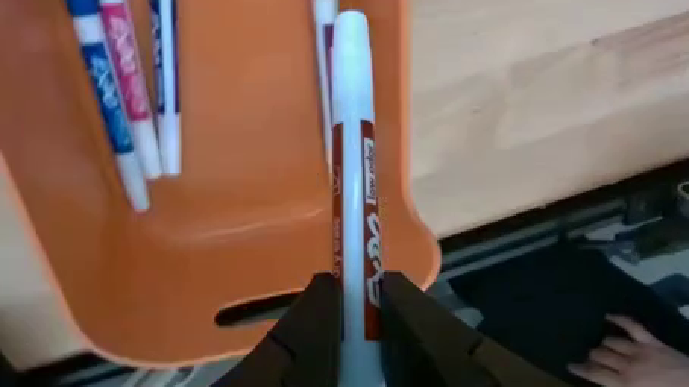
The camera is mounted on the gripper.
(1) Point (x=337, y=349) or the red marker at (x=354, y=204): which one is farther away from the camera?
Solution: red marker at (x=354, y=204)
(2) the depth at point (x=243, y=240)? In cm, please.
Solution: 24.5
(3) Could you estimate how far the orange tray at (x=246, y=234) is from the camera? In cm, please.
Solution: 25.1
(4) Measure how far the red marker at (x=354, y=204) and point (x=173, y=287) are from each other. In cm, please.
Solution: 14.6
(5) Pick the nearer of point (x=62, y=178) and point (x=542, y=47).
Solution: point (x=62, y=178)
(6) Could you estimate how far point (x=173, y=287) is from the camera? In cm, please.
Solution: 21.4
